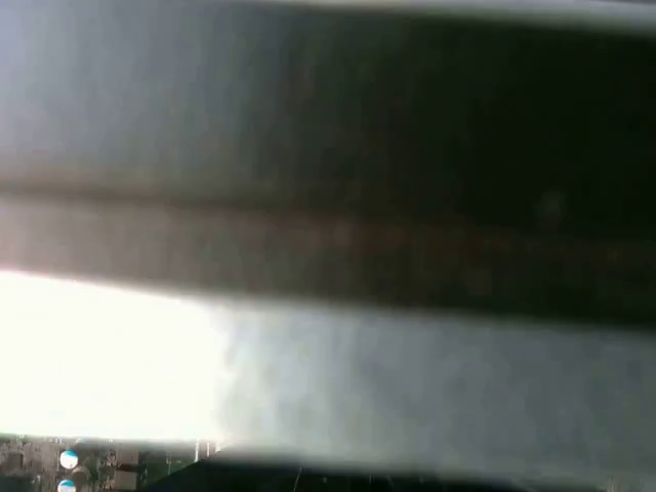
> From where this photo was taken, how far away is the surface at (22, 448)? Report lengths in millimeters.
~174 millimeters
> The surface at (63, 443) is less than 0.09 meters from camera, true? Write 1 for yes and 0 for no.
0
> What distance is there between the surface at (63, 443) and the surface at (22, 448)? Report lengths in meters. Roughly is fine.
~0.02 meters
